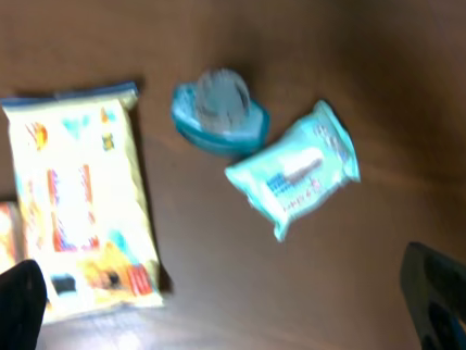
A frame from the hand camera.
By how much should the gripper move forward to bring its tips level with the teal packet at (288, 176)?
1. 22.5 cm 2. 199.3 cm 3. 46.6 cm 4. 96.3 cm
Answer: 1
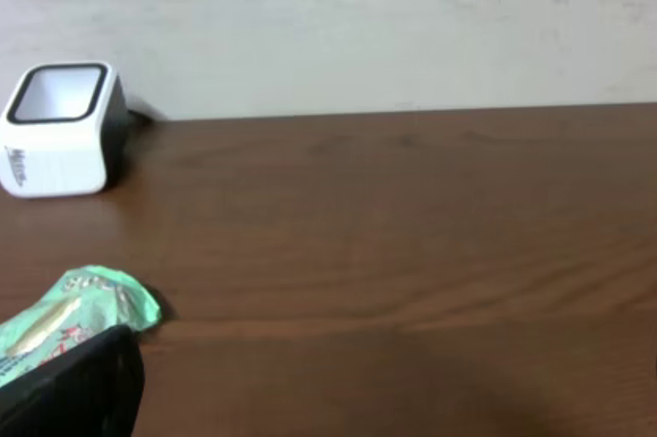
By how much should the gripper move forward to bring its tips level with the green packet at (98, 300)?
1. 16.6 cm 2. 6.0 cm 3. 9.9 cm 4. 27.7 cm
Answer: 1
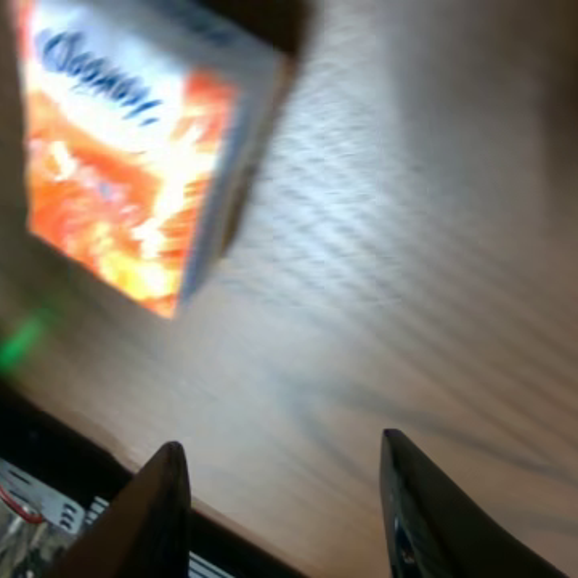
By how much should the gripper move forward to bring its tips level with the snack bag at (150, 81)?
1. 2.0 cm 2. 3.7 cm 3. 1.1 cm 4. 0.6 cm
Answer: 2
